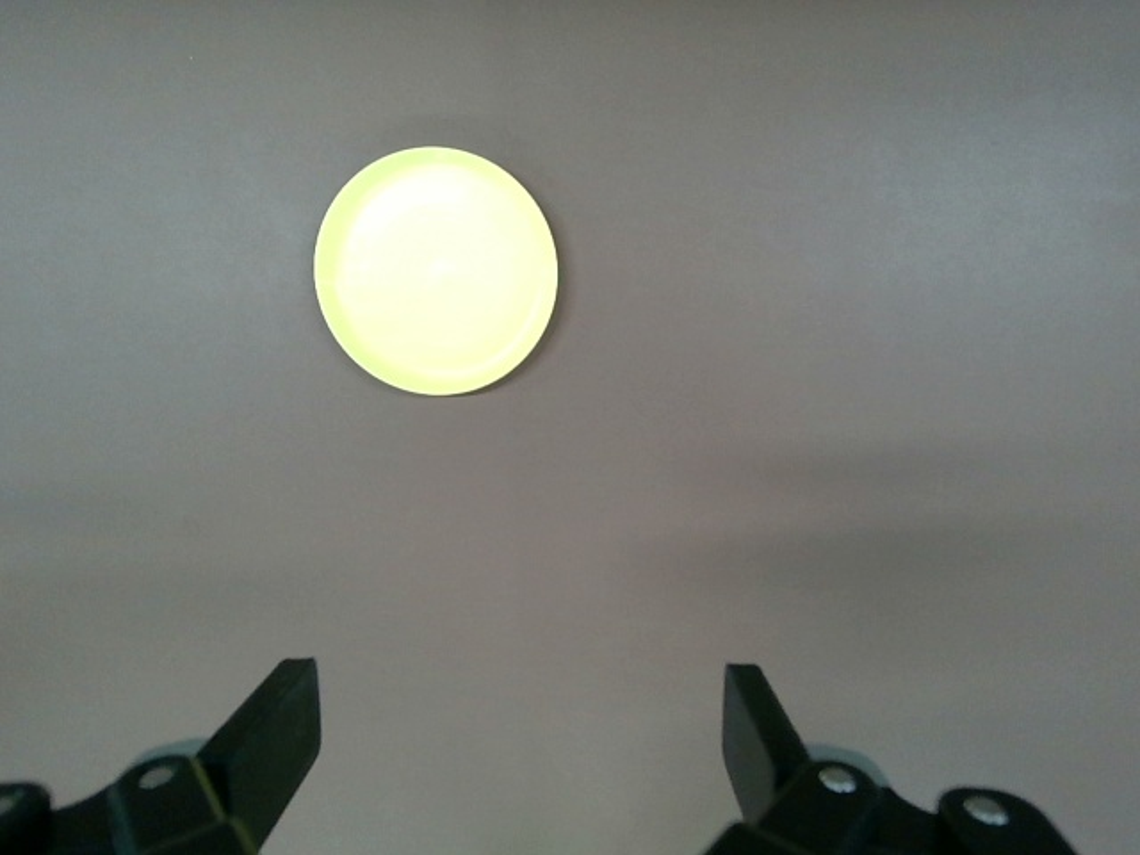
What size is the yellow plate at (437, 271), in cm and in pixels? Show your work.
Actual span ≈ 18.3 cm
Opposite edges: (436, 148), (436, 394)
Apparent span = 394 - 148 = 246 px
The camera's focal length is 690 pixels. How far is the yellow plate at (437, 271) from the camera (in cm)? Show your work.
Distance from the camera = focal length × actual span / apparent span = 690 × 18.3 / 246 = 51.3 cm
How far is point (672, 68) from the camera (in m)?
0.513
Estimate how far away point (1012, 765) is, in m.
0.604
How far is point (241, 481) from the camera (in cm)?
56.4
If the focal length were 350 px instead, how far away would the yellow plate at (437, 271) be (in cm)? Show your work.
Distance from the camera = focal length × actual span / apparent span = 350 × 18.3 / 246 = 26.0 cm
